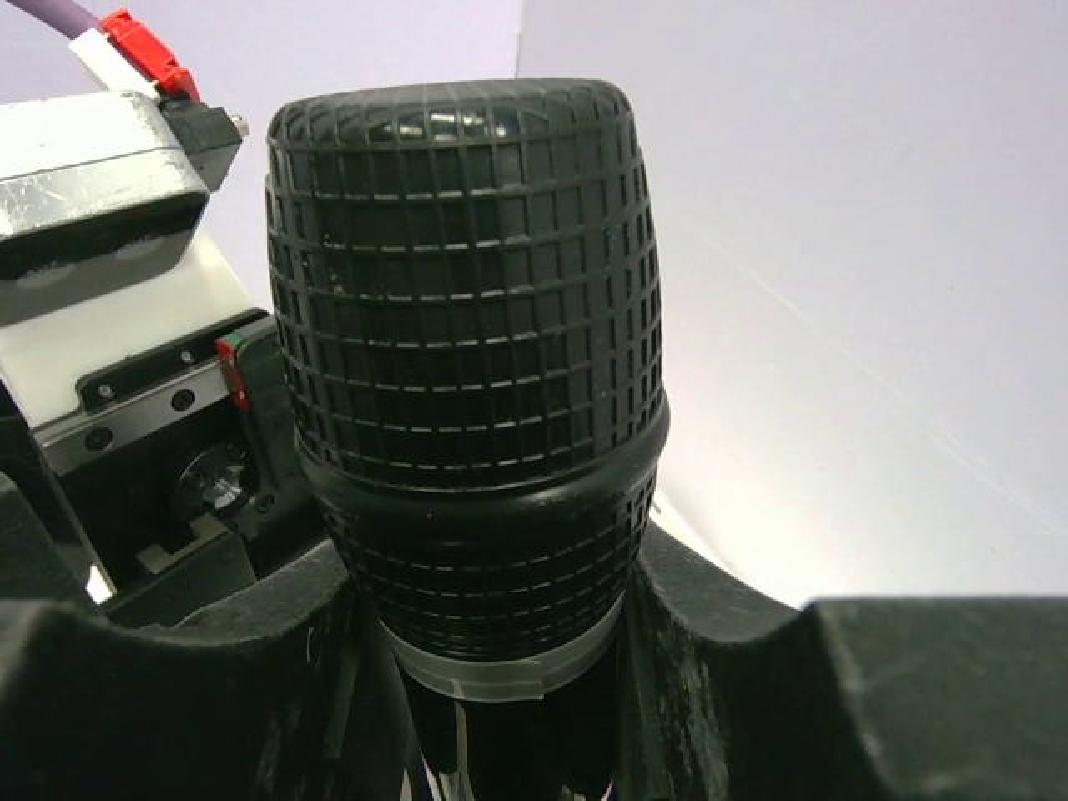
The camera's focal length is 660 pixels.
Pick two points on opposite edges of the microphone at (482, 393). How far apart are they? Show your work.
Real span ≈ 4.5 cm
Endpoints: (295, 410), (662, 377)
Apparent span = sqrt((662 - 295)^2 + (410 - 377)^2) = 368 px
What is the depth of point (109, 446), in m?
0.142
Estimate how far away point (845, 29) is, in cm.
34.2
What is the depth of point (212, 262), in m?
0.161
